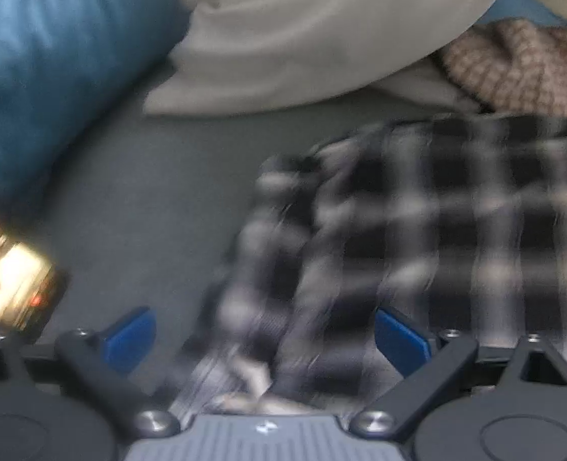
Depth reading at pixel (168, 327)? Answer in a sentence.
The range from the camera to pixel (168, 327) is 0.257 m.
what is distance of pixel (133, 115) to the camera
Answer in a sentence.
By my estimate, pixel (133, 115) is 0.395 m from the camera.
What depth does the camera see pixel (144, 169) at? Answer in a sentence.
From the lens, pixel (144, 169) is about 0.345 m away.
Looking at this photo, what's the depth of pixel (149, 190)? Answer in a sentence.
The camera is separated from pixel (149, 190) by 0.329 m.
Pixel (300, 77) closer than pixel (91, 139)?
Yes
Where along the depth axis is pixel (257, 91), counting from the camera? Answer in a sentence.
The distance between the lens and pixel (257, 91) is 0.340 m.
